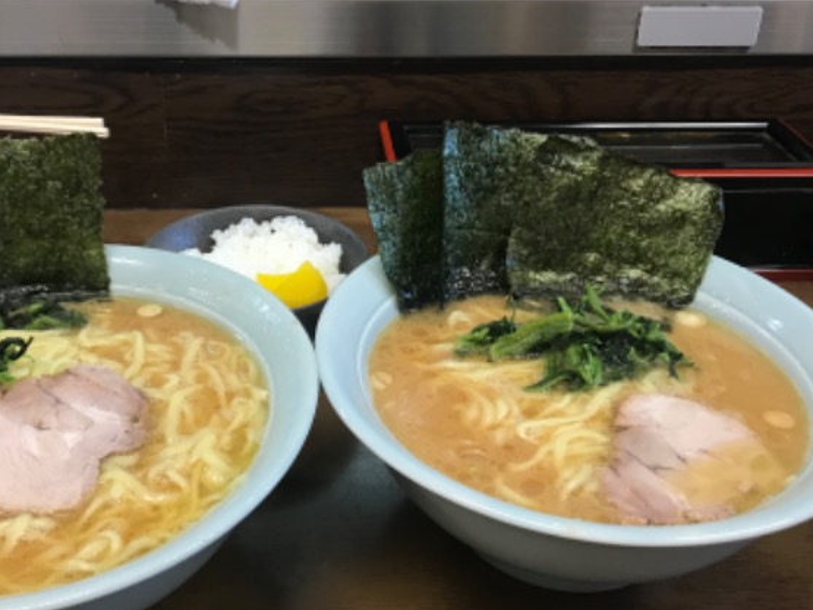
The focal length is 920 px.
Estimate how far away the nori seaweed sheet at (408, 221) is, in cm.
43.8
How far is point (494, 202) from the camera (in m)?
0.46
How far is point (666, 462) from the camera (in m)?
0.37
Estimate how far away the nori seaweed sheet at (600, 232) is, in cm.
46.1
